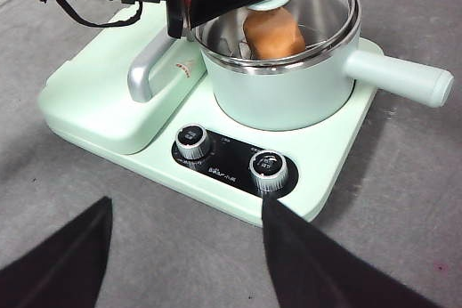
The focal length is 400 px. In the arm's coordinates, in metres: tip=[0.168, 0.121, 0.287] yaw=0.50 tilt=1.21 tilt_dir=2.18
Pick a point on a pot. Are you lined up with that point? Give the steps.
Pot: pixel (293, 92)
Going straight down, the gripper lands: below the image
Offset right in the image: about 0.057 m
Offset up in the image: about 0.208 m
Image right, in the arm's axes = (cos(yaw), sin(yaw)) = (cos(0.50), sin(0.50)) = (0.878, 0.479)
Image up, in the arm's axes = (-sin(yaw), cos(yaw)) = (-0.479, 0.878)
Move = offset right * image right + offset up * image up = 0.057 * (0.878, 0.479) + 0.208 * (-0.479, 0.878) = (-0.050, 0.210) m
New position = tip + move = (0.168, 0.121) + (-0.050, 0.210) = (0.118, 0.331) m
Length of the move = sqrt((-0.050)^2 + 0.210^2) = 0.216 m
Lined up (within 0.02 m)? 0.216 >= 0.02, so no
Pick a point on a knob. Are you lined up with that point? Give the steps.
Knob: pixel (191, 140)
Going straight down, the gripper lands: below the image
Offset right in the image: about -0.045 m
Offset up in the image: about 0.203 m
Image right, in the arm's axes = (cos(yaw), sin(yaw)) = (cos(0.50), sin(0.50)) = (0.878, 0.479)
Image up, in the arm's axes = (-sin(yaw), cos(yaw)) = (-0.479, 0.878)
Move = offset right * image right + offset up * image up = -0.045 * (0.878, 0.479) + 0.203 * (-0.479, 0.878) = (-0.137, 0.157) m
New position = tip + move = (0.168, 0.121) + (-0.137, 0.157) = (0.031, 0.278) m
Length of the move = sqrt((-0.137)^2 + 0.157^2) = 0.208 m
Lined up (within 0.02 m)? 0.208 >= 0.02, so no
